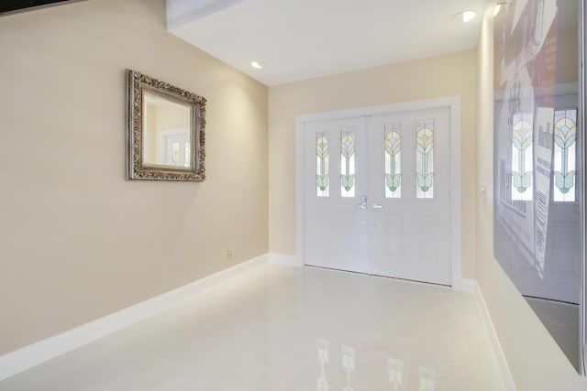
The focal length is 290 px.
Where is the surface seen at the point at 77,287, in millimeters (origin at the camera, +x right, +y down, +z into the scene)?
(-1610, 684, 2158)

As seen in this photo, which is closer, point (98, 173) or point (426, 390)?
point (426, 390)

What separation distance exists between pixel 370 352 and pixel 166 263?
2.02m

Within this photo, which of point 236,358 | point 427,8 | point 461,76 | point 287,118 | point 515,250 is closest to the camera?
point 515,250

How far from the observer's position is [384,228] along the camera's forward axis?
12.2 feet

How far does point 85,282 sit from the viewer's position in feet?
7.25

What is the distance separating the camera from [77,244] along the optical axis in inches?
85.1

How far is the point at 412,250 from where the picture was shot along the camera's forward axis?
3576 mm

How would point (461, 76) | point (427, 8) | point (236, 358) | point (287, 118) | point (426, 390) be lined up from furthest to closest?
1. point (287, 118)
2. point (461, 76)
3. point (427, 8)
4. point (236, 358)
5. point (426, 390)

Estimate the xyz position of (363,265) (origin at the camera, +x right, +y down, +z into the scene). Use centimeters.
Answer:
(94, 93, 387)

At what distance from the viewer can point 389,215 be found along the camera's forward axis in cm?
369

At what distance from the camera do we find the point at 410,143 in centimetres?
354

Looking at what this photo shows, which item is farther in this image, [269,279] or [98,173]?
[269,279]

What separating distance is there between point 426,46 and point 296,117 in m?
1.84

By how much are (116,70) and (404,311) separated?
3.30m

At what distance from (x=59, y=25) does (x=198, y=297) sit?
260 centimetres

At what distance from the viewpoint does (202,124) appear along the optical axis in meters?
3.21

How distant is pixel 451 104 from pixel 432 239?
157 centimetres

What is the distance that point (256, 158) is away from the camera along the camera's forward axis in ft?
13.8

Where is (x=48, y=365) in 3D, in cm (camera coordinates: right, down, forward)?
(-163, 113, 192)

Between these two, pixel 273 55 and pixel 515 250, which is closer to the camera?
pixel 515 250

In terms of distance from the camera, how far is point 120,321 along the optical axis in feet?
7.98

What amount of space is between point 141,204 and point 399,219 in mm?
2895
